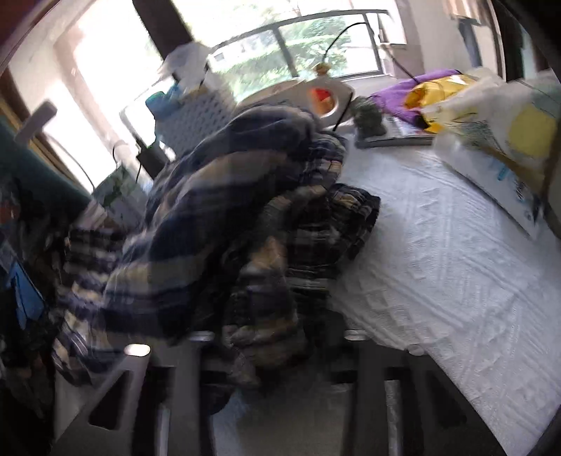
depth at the spot at pixel <368, 157> ... 18.7 cm.
the purple cloth at pixel <392, 98> camera distance ... 20.5 cm.
the spot at pixel <418, 248> depth from viewpoint ... 11.4 cm.
the spot at pixel <161, 137> depth value ... 21.8 cm.
the spot at pixel <95, 207> camera depth ... 30.4 cm.
